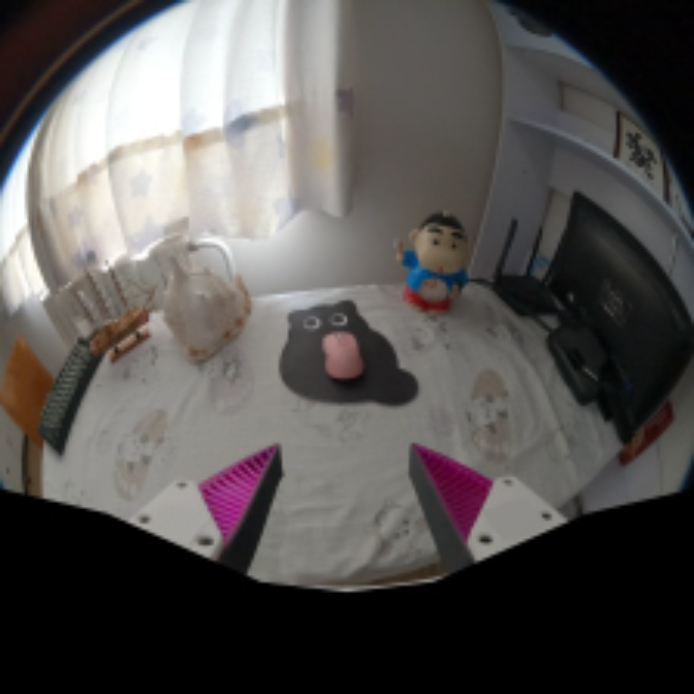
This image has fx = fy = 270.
the cartoon boy figurine at (435, 267) range from camera (cm): 55
depth reading for the spot at (391, 388) (cm): 51
farther object (the spot at (546, 249) | the spot at (345, 370)): spot at (546, 249)
the spot at (286, 348) depth (from camera) (cm): 57
range the spot at (286, 348) to the table at (187, 435) (cm): 27
real distance the cartoon boy figurine at (435, 267) to the spot at (264, 376) (cm): 42
